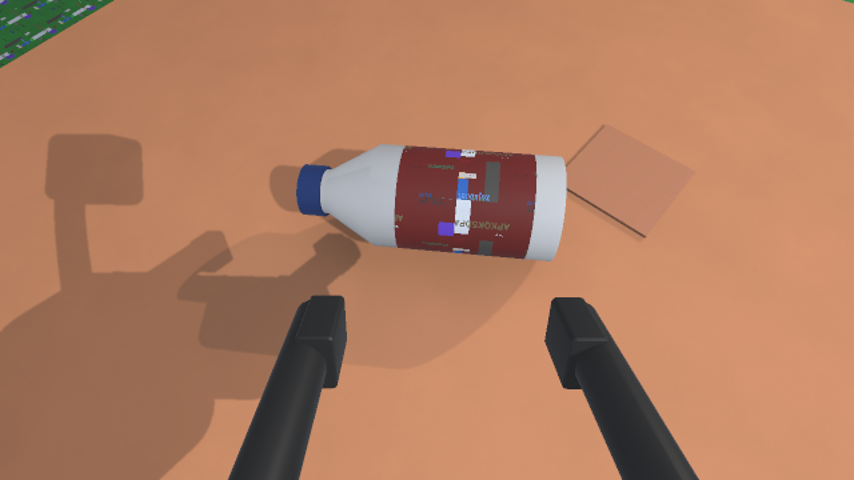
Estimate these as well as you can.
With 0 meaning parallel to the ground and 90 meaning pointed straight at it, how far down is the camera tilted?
59 deg

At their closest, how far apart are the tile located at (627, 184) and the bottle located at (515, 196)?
0.022 meters

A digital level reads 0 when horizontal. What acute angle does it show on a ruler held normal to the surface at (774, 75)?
90 deg

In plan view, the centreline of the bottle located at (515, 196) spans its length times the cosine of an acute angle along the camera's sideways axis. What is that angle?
7 deg

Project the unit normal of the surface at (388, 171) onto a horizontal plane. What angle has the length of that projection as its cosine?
81 deg

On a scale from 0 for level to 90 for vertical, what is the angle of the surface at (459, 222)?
56 deg

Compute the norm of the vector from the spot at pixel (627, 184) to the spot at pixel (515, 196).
0.111 meters

